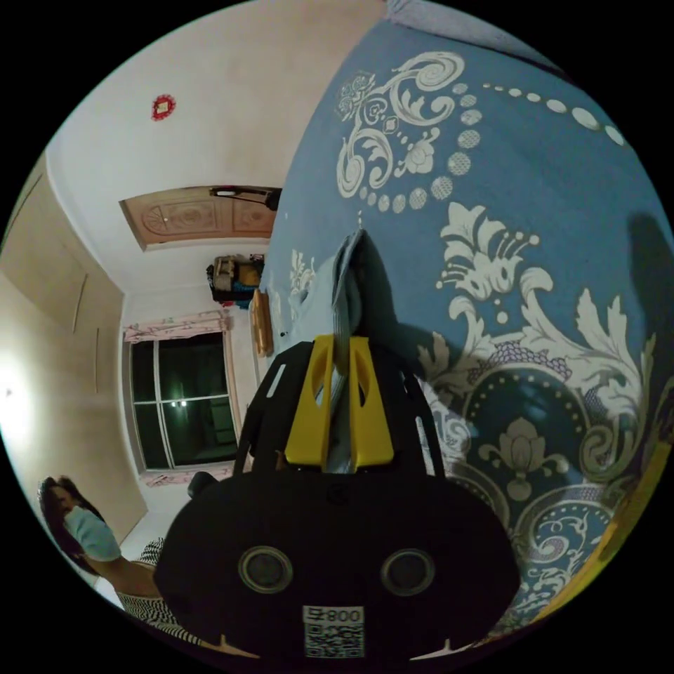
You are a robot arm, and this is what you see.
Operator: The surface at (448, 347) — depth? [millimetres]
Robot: About 139 millimetres
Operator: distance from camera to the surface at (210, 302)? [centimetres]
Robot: About 331 centimetres
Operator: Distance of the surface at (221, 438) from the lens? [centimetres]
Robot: About 321 centimetres
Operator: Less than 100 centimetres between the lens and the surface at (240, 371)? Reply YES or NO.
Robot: NO
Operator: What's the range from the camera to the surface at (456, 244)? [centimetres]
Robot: About 12 centimetres
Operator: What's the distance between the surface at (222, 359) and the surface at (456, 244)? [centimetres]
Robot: About 412 centimetres
